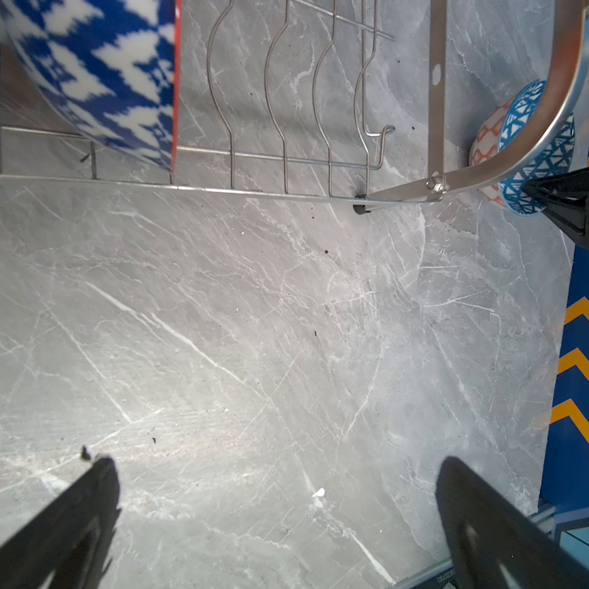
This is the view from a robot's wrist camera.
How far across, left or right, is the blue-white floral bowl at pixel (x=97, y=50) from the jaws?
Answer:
Estimate: 4.3 centimeters left.
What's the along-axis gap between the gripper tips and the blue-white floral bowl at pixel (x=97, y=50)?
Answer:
Roughly 3.6 centimeters.
